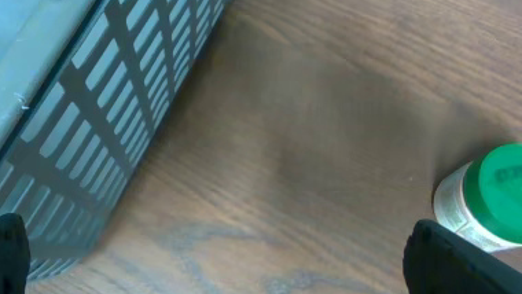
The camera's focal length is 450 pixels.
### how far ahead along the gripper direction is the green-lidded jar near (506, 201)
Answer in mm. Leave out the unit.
163

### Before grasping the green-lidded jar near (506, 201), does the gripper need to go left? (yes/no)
no

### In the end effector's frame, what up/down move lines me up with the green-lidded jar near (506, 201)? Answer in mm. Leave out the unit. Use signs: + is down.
127

